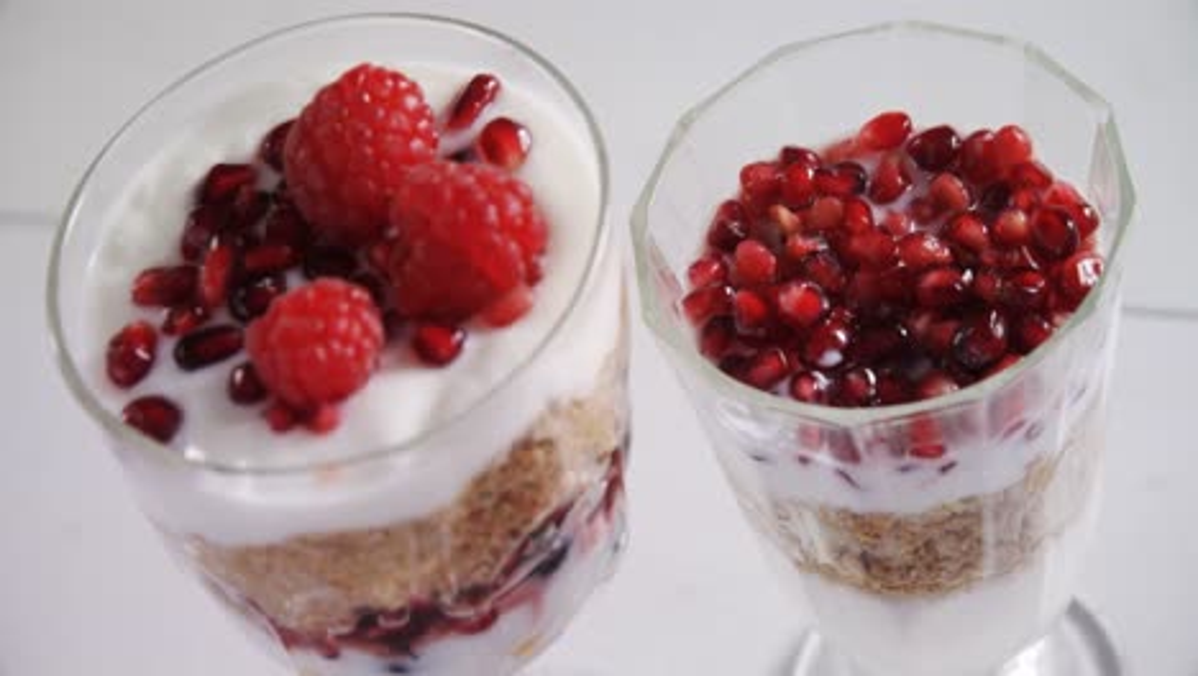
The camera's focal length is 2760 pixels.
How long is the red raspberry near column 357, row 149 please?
Approx. 2.2 cm
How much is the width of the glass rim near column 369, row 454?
Approx. 7.3 cm
